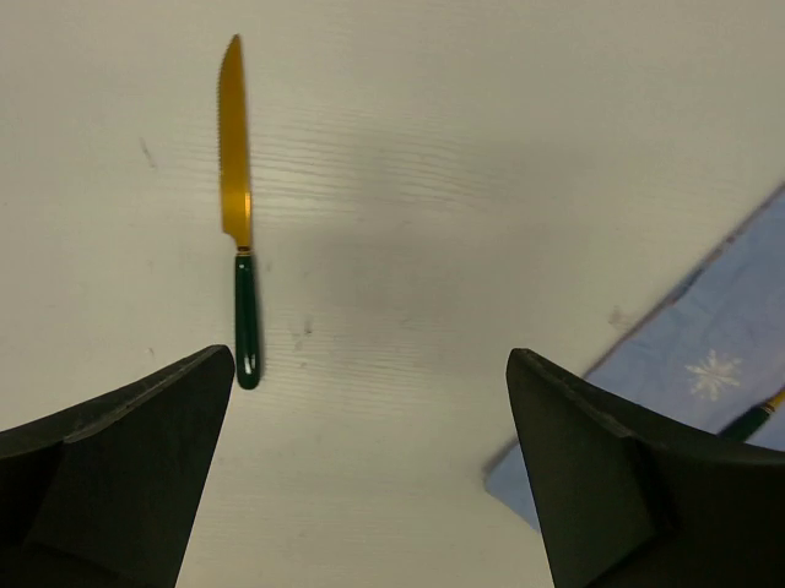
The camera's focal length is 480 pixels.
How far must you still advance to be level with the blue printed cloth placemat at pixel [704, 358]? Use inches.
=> 3 in
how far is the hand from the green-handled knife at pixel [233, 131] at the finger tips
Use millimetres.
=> 172 mm
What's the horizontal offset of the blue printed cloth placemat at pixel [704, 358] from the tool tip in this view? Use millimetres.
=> 206 mm right
